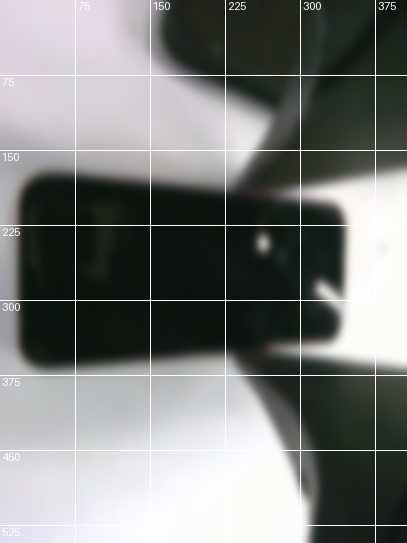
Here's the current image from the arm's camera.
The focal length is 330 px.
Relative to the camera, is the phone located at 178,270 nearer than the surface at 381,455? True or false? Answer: False
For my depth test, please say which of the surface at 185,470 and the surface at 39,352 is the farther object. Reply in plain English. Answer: My answer is the surface at 185,470.
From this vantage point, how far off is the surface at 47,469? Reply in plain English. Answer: I'd estimate 12.7 cm.
